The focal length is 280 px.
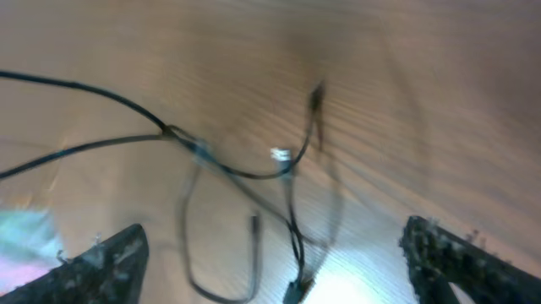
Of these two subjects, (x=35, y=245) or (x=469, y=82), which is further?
(x=35, y=245)

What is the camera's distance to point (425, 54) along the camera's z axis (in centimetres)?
25.5

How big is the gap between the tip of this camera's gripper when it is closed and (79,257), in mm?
55

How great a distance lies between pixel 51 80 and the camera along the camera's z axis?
74.2cm

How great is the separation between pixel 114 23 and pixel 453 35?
799 millimetres

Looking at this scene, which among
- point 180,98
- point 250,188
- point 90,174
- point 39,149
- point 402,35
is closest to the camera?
point 402,35

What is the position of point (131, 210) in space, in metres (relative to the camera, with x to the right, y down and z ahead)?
(-0.259, 0.114, 0.518)

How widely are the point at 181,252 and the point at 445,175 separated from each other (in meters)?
0.360

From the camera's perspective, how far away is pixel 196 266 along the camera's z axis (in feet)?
1.276

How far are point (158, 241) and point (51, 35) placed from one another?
0.648 metres

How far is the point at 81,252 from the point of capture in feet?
2.027

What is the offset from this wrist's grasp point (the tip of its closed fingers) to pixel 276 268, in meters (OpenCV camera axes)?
(0.010, 0.098, 0.215)

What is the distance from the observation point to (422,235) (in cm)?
8.5

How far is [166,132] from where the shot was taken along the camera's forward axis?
49.1 cm

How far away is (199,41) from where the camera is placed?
480 mm

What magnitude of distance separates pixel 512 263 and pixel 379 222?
9.4 cm

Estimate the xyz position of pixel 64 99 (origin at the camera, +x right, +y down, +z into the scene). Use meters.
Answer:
(-0.583, -0.148, 0.778)

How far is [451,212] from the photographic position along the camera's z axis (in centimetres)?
22.3

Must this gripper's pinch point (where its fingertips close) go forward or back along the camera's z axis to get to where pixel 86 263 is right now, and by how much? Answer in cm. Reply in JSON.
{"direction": "back", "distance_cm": 2.7}

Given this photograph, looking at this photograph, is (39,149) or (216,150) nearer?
(216,150)

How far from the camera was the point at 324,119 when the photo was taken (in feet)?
1.006

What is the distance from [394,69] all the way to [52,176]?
0.971 metres

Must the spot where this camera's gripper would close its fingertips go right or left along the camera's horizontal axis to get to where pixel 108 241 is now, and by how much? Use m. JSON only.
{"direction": "left", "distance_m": 0.046}

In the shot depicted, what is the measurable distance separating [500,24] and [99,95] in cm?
80.0

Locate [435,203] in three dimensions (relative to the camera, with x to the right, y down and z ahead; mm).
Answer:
(142, 44, 230)

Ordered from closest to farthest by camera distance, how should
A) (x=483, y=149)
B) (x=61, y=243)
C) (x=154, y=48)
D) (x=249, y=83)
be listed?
1. (x=483, y=149)
2. (x=249, y=83)
3. (x=154, y=48)
4. (x=61, y=243)

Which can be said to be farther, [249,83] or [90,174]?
[90,174]
